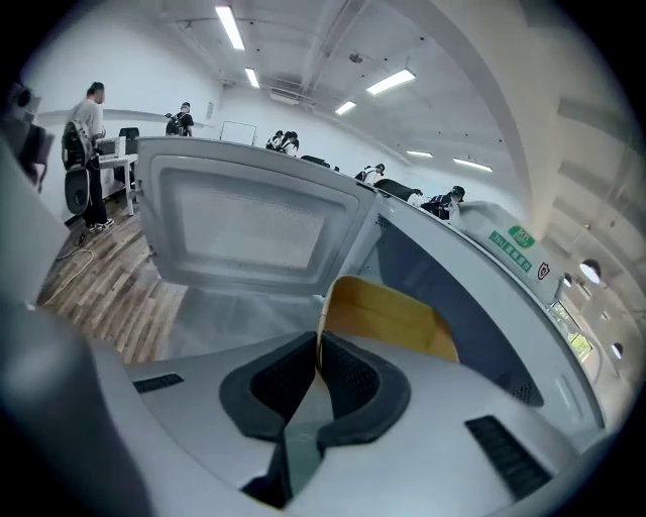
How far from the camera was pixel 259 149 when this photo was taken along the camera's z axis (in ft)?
0.503

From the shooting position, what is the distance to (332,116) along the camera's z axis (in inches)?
160.41

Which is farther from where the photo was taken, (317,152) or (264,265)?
(317,152)

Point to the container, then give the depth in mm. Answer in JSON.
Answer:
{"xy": [389, 318], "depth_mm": 174}

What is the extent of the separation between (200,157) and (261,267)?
0.636 feet

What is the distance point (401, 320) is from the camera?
17.5 centimetres

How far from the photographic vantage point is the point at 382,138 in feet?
14.750

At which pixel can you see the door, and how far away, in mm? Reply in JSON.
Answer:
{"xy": [251, 228], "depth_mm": 216}

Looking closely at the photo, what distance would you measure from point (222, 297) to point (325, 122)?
19.739ft

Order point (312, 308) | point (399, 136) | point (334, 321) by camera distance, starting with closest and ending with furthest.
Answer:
1. point (334, 321)
2. point (312, 308)
3. point (399, 136)

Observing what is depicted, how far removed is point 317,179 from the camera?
0.190m

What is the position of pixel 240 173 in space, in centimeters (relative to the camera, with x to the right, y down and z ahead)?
(-9.9, -10.1, 16.3)

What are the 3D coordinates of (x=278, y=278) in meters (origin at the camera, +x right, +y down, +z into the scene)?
(-0.083, 0.045, 0.288)

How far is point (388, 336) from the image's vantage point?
169mm

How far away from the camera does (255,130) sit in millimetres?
4161

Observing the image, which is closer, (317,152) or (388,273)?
(388,273)

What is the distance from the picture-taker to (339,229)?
0.249 m

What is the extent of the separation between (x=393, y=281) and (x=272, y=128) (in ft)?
20.036

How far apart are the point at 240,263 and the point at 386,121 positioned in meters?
6.388
